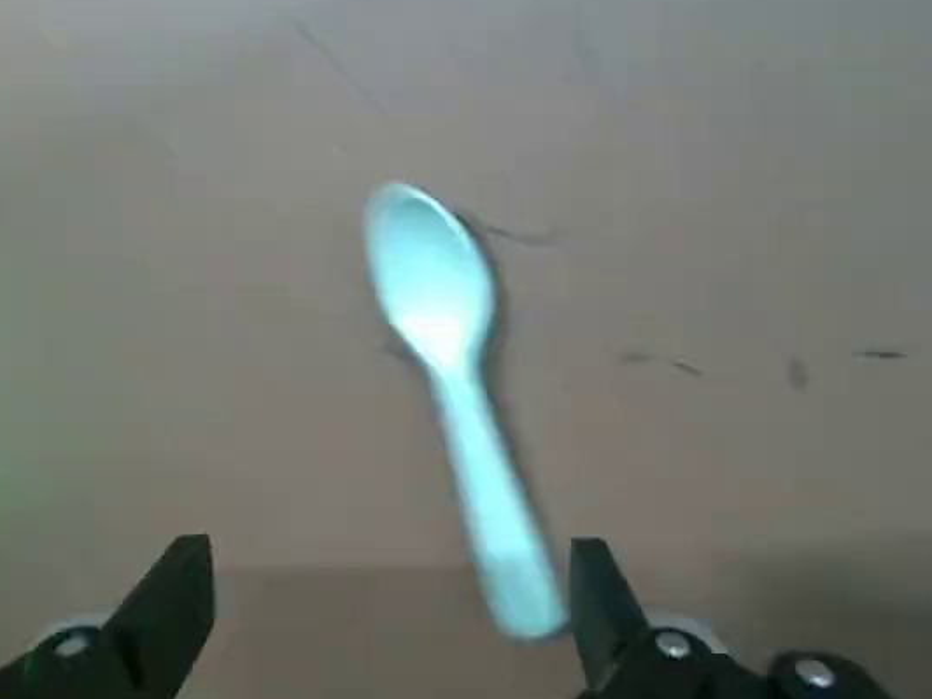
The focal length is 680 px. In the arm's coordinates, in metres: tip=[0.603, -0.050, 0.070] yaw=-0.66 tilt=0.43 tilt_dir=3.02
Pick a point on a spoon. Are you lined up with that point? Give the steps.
Spoon: pixel (459, 389)
Going straight down, the gripper lands at: (484, 418)
Gap right in the picture ≈ -0.008 m
Gap up in the picture ≈ 0.009 m
Picture right, in the arm's axes = (cos(yaw), sin(yaw)) = (cos(-0.66), sin(-0.66)) = (0.790, -0.613)
Picture up, in the arm's axes = (-sin(yaw), cos(yaw)) = (0.613, 0.790)
Move = gap right · picture right + gap up · picture up = -0.008 · (0.790, -0.613) + 0.009 · (0.613, 0.790) = (-0.001, 0.012) m
Goal = tip + move = (0.603, -0.050) + (-0.001, 0.012) = (0.602, -0.038) m
Distance to move = √((-0.001)² + 0.012²) = 0.012 m
Lined up (within 0.02 m)? 0.012 < 0.02, so yes
